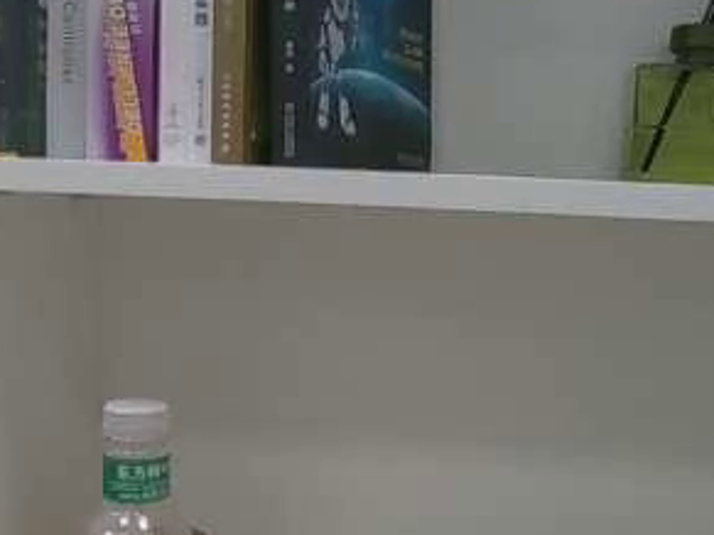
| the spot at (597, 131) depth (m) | 0.730 |
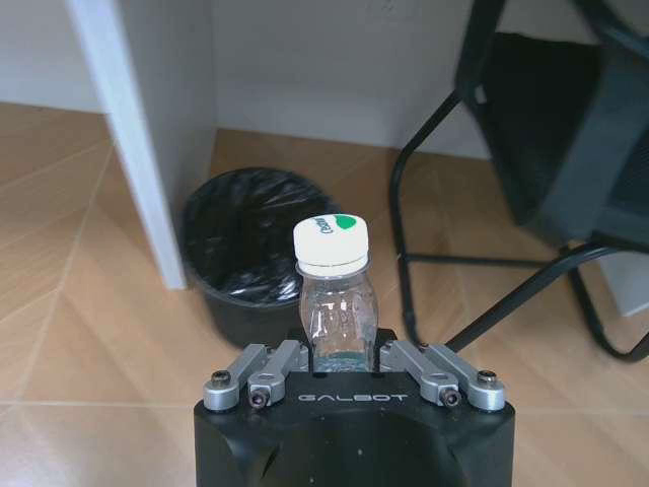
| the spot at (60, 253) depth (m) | 0.812 |
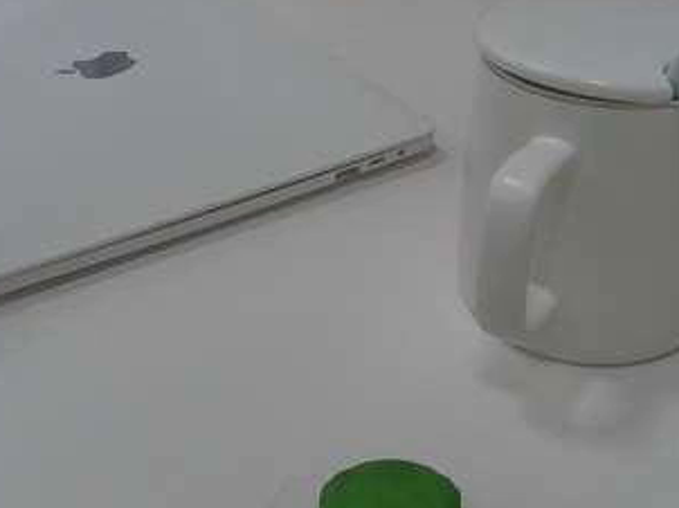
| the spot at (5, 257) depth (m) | 0.336 |
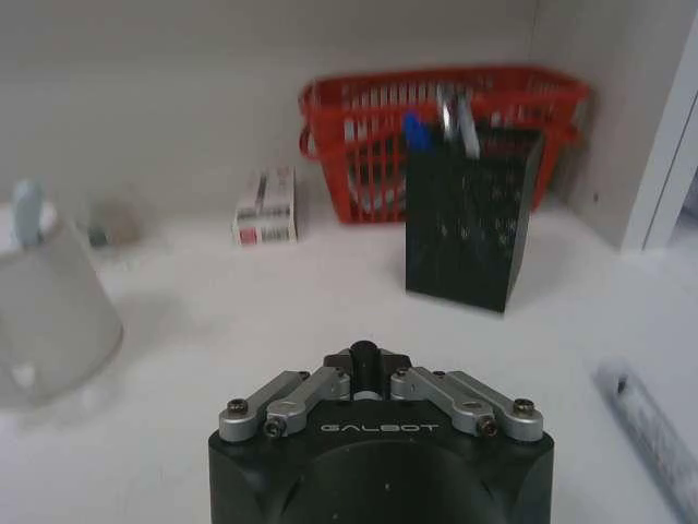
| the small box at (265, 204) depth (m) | 0.419 |
